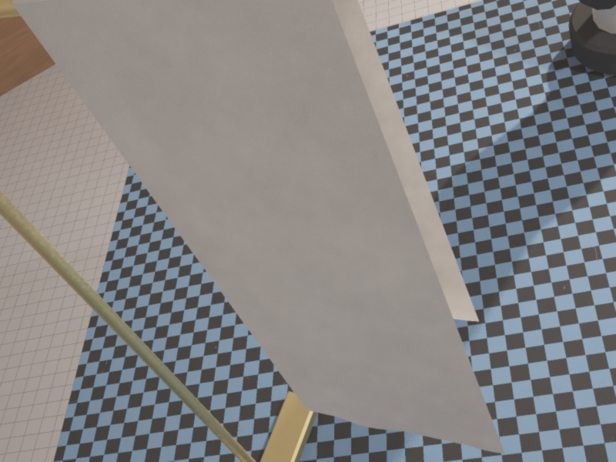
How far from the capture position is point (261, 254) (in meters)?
0.329

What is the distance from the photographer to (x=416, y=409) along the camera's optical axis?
0.396 m

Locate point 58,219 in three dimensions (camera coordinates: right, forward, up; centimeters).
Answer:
(-68.5, 221.3, 3.1)

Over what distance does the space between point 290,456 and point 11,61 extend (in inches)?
95.12

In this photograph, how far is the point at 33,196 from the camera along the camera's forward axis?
232.7 cm

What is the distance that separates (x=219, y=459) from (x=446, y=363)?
1.289 feet

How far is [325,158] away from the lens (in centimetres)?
26.5

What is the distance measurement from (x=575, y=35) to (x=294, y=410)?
469mm

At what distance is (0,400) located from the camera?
185.7 cm

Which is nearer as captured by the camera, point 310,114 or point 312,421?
point 310,114

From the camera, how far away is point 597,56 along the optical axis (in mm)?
797

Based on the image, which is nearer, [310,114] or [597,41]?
[310,114]

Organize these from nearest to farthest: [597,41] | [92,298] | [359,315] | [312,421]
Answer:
[359,315]
[92,298]
[312,421]
[597,41]

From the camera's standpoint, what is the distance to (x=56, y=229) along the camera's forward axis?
2189 millimetres

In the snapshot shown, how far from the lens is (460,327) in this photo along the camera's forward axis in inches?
26.97

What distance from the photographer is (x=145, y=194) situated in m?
0.953

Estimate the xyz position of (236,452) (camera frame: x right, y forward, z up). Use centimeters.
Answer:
(-5.3, 59.6, -16.4)

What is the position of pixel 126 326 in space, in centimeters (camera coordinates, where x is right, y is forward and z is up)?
(-10.8, 48.1, -5.7)

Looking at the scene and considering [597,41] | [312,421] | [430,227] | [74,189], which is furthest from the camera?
[74,189]

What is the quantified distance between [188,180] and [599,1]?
22.98 inches

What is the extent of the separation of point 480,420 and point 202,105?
0.207m

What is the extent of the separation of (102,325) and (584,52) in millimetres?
566

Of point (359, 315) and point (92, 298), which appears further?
point (92, 298)
